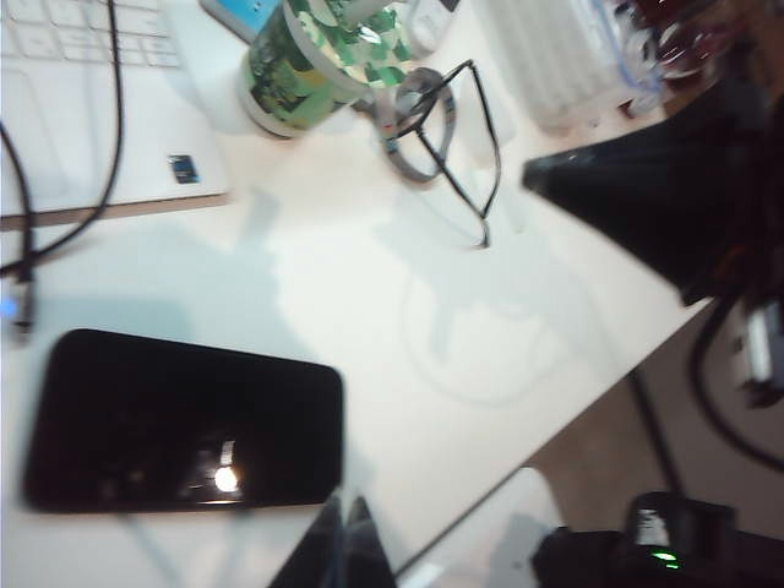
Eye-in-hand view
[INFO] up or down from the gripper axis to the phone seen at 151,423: down
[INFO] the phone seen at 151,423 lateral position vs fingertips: 11.2cm left
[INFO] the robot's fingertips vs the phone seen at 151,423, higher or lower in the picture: lower
